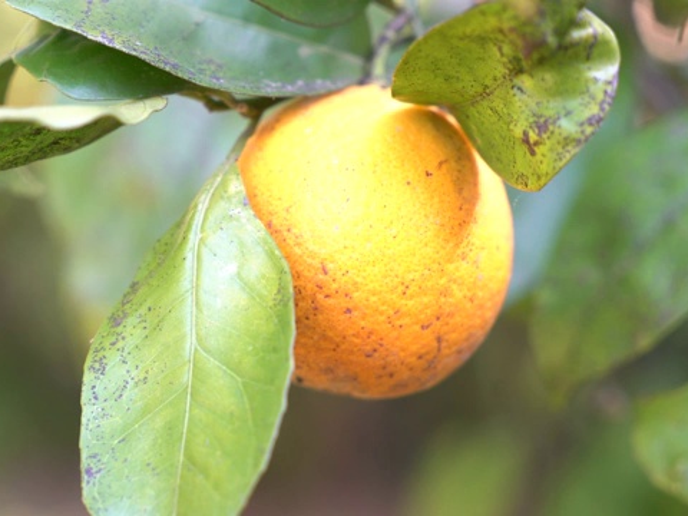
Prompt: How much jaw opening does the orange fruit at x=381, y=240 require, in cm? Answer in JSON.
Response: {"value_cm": 7.6}

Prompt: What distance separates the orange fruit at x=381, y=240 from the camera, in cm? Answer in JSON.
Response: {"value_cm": 32.8}

